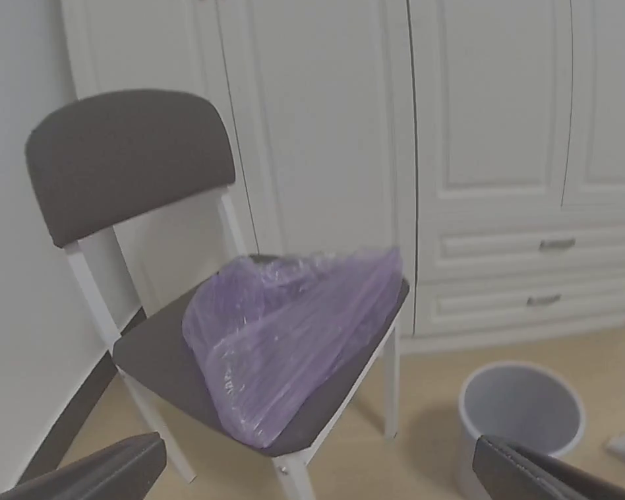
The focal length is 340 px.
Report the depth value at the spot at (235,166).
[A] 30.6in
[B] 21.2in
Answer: A
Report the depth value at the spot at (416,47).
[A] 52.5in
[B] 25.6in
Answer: B
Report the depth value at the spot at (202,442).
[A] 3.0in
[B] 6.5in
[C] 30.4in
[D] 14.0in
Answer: C
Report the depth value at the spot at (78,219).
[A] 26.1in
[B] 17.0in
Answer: B
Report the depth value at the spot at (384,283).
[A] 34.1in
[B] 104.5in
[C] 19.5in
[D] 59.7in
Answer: C
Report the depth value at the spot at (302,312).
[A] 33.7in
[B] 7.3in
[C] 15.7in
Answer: C
